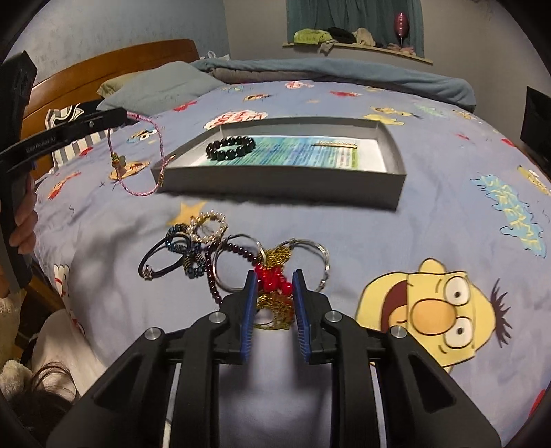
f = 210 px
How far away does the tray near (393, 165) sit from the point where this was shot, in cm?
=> Approximately 19.3 centimetres.
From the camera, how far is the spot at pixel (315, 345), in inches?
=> Estimated at 2.4 inches.
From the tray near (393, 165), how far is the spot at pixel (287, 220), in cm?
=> The distance is about 13.0 centimetres.
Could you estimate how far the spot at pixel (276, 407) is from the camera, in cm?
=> The spot at pixel (276, 407) sits about 8.9 centimetres away.
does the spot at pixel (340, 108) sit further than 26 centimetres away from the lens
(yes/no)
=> yes
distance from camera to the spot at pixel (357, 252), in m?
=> About 0.147 metres from the camera.
